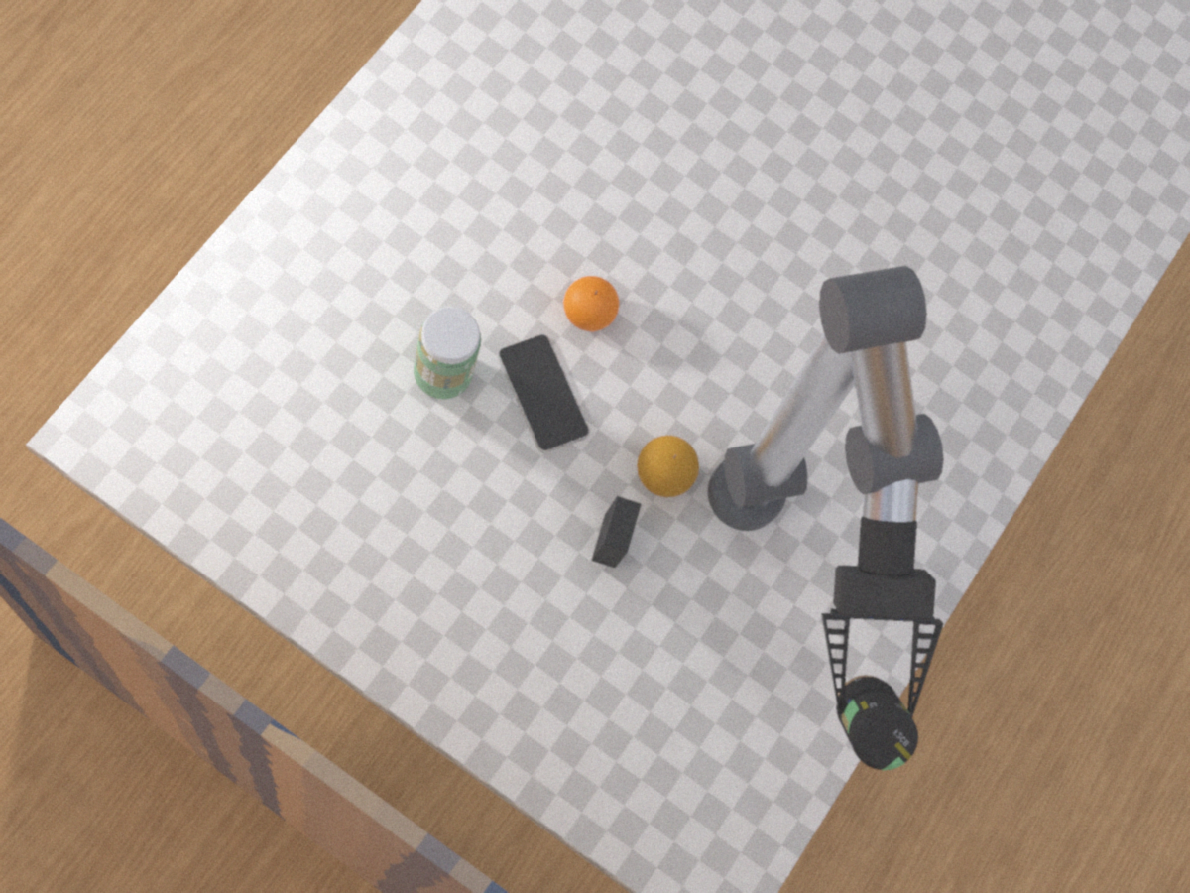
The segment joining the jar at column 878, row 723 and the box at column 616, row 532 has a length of 0.4m.
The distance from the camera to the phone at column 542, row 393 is 2.2m.
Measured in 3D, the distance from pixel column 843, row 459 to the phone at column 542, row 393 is 0.4m.
